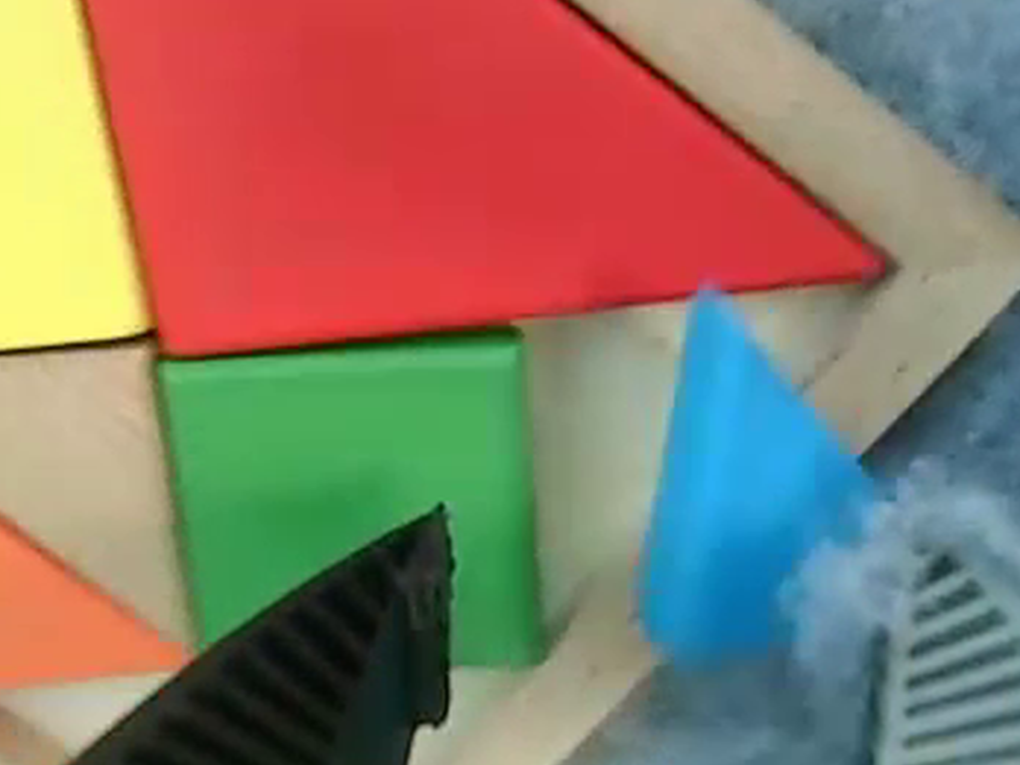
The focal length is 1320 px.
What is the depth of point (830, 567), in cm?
11.3
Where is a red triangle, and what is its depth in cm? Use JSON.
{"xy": [370, 36], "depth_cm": 11.8}
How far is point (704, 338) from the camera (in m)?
0.114
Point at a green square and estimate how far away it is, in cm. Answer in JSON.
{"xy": [341, 464], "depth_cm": 13.3}
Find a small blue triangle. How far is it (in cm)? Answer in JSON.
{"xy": [737, 476], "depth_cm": 11.3}
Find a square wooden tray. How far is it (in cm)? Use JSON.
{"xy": [954, 256], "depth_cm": 12.2}
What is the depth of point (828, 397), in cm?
12.7
